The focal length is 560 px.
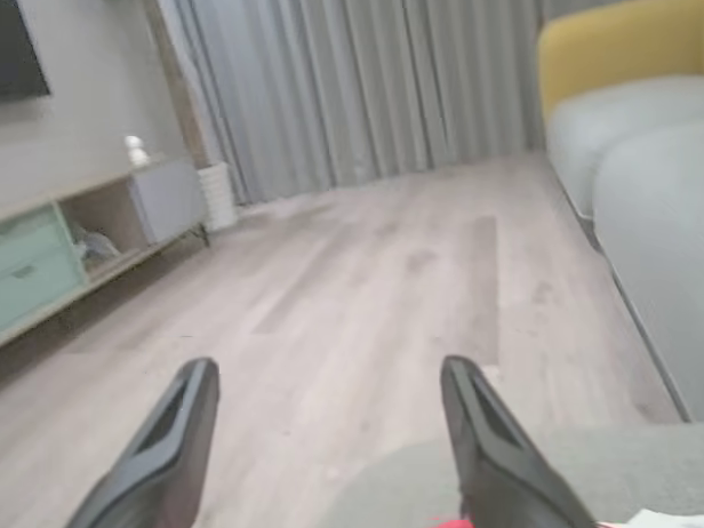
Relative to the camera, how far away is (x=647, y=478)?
31.8cm

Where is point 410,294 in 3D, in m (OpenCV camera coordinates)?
(0.176, 0.094, 1.700)

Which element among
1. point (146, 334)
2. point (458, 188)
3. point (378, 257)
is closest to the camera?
point (146, 334)

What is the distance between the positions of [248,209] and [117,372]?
226.1cm

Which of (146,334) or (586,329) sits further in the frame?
(146,334)

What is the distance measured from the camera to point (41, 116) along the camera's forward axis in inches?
95.97

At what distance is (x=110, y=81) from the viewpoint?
2.926m

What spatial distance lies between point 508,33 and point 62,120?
2.435m

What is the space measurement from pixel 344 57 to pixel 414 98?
497 mm

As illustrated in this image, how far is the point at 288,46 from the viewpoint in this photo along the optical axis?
3640 millimetres

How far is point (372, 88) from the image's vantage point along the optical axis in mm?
3622

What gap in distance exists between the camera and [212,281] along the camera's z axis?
234.7 cm

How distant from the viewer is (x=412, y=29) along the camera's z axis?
11.388 ft

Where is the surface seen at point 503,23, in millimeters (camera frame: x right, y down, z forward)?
(854, -1356, 3367)

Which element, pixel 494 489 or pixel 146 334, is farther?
pixel 146 334

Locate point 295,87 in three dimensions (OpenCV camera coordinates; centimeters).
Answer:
(-36.6, -112.0, 371.4)

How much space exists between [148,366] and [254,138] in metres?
2.519

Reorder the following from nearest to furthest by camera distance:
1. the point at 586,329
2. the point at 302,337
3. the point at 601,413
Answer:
the point at 601,413
the point at 586,329
the point at 302,337

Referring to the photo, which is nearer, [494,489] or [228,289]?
[494,489]

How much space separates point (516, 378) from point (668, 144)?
1.847 ft

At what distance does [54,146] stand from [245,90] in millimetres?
1568

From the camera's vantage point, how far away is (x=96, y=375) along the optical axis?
1637mm

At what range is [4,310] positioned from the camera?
1.718 meters
